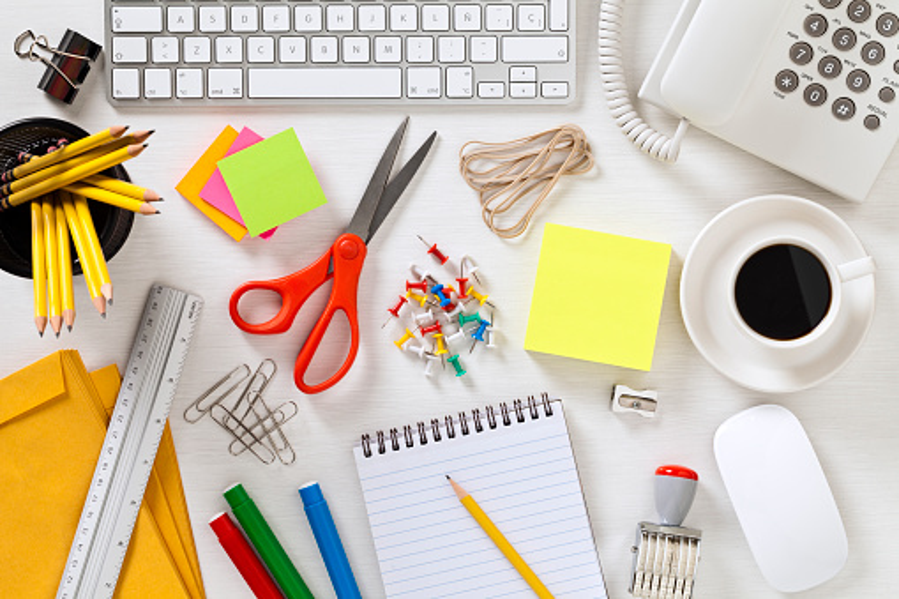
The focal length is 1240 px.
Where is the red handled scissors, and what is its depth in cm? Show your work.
Position in the image: (336, 265)
Edges: (294, 379), (435, 131)
Size in pixels = √((435 − 294)² + (379 − 131)²) = 285 px
Actual size ≈ 16.7 cm
Distance from the camera = focal length × actual size / size in pixels = 1240 × 16.7 / 285 = 72.7 cm
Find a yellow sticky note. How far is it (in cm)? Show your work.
Position in the image: (597, 297)
Edges: (525, 336), (670, 258)
Size in pixels = √((670 − 525)² + (336 − 258)²) = 165 px
Actual size ≈ 9.7 cm
Distance from the camera = focal length × actual size / size in pixels = 1240 × 9.7 / 165 = 72.9 cm
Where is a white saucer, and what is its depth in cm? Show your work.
Position in the image: (717, 294)
Edges: (746, 200), (793, 389)
Size in pixels = √((793 − 746)² + (389 − 200)²) = 195 px
Actual size ≈ 11.3 cm
Distance from the camera = focal length × actual size / size in pixels = 1240 × 11.3 / 195 = 71.9 cm
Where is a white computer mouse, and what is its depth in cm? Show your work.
Position in the image: (781, 497)
Edges: (746, 410), (815, 585)
Size in pixels = √((815 − 746)² + (585 − 410)²) = 188 px
Actual size ≈ 11.0 cm
Distance from the camera = focal length × actual size / size in pixels = 1240 × 11.0 / 188 = 72.6 cm
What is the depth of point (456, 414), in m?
0.750
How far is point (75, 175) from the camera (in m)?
0.642
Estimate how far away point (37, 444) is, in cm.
72.3
